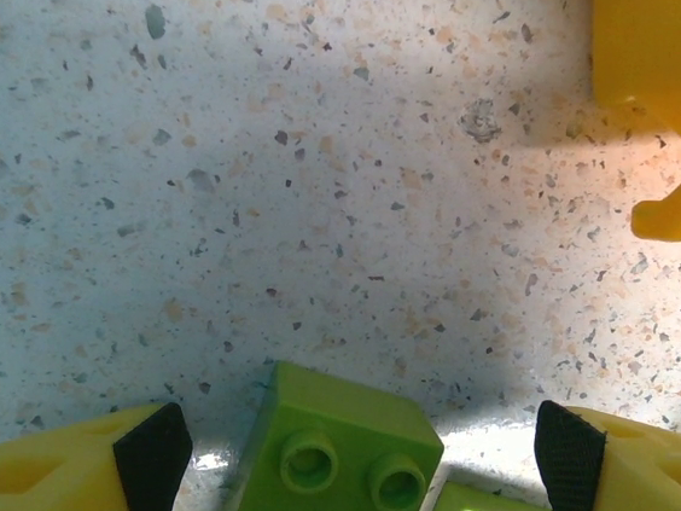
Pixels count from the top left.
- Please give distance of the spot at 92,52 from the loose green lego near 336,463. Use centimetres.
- 8.2 cm.
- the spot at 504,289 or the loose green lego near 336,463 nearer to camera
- The loose green lego near 336,463.
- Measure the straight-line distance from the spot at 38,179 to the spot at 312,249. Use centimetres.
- 5.1 cm.
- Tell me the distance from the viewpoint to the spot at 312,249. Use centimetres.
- 9.4 cm.
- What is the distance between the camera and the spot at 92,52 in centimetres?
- 8.3 cm.
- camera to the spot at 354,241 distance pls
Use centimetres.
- 9.5 cm.
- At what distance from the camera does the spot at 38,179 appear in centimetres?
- 8.5 cm.
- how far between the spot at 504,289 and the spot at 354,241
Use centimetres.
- 3.5 cm.
